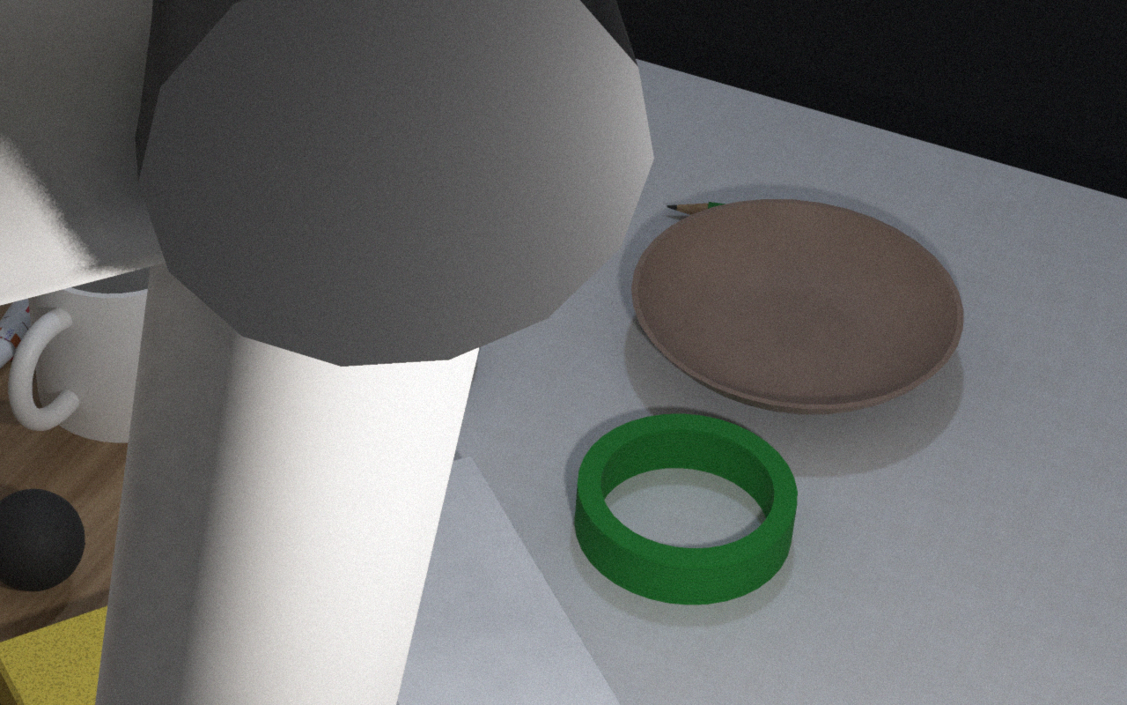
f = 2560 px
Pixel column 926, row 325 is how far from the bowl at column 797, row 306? 6.5 cm
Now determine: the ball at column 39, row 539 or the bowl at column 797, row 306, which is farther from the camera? The bowl
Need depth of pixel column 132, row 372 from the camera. 112.7 cm
